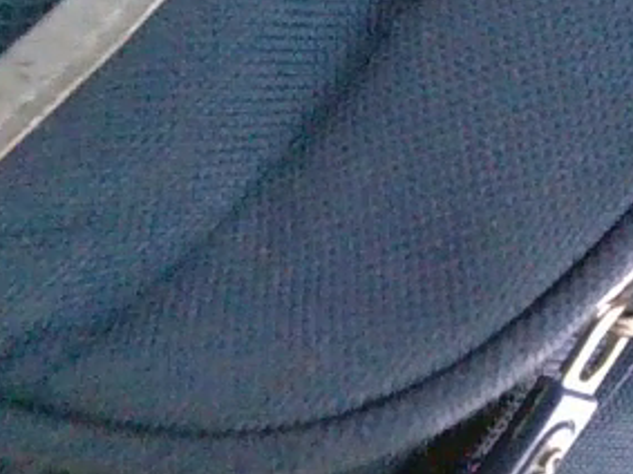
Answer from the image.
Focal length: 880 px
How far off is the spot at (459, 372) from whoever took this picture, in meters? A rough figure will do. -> Looks like 0.08 meters.
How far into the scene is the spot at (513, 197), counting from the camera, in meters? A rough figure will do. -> Roughly 0.08 meters from the viewpoint.
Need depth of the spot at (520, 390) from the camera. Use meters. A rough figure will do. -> It's about 0.09 meters away.
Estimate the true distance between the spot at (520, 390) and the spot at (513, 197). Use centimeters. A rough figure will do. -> Straight line: 2 centimeters.
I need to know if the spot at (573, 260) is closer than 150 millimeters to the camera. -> yes
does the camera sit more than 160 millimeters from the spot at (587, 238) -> no
